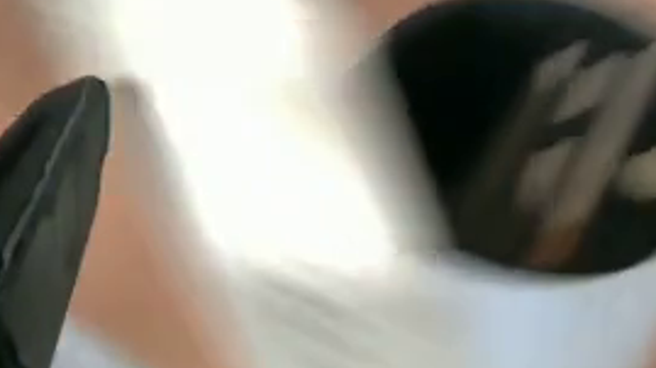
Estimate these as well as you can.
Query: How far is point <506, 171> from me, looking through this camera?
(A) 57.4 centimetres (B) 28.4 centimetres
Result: B
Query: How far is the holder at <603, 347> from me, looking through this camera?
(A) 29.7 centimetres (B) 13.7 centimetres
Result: A
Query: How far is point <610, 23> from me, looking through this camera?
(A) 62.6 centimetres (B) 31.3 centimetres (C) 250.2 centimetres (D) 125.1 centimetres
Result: B
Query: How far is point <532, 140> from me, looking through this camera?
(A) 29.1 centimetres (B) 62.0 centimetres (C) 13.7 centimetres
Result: A
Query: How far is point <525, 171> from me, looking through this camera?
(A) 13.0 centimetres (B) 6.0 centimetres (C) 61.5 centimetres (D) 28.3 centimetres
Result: D
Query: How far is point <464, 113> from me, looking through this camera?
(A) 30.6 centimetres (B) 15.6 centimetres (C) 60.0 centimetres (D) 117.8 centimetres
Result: A
